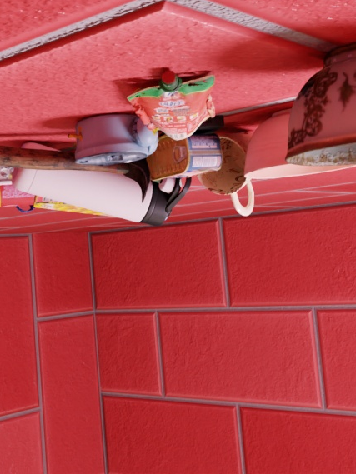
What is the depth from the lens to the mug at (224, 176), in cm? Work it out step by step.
Edges: (233, 132), (240, 215)
Real size parallel to the image plane ~ 11.7 cm
Size in pixels = sqrt((240 - 233)**2 + (215 - 132)**2) = 83 px
Focal length ~ 770 px
Depth = focal length * real size / size in pixels = 770 * 11.7 / 83 = 108.5 cm
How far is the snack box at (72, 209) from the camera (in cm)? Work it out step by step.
Edges: (33, 206), (105, 214)
Real size parallel to the image plane ~ 10.9 cm
Size in pixels = sqrt((105 - 33)**2 + (214 - 206)**2) = 72 px
Depth = focal length * real size / size in pixels = 770 * 10.9 / 72 = 116.6 cm
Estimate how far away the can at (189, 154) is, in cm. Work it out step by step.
Edges: (146, 160), (222, 152)
Real size parallel to the image plane ~ 9.9 cm
Size in pixels = sqrt((222 - 146)**2 + (160 - 152)**2) = 76 px
Depth = focal length * real size / size in pixels = 770 * 9.9 / 76 = 100.3 cm
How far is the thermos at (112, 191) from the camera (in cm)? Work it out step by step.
Edges: (15, 169), (176, 203)
Real size parallel to the image plane ~ 22.7 cm
Size in pixels = sqrt((176 - 15)**2 + (203 - 169)**2) = 165 px
Depth = focal length * real size / size in pixels = 770 * 22.7 / 165 = 105.9 cm
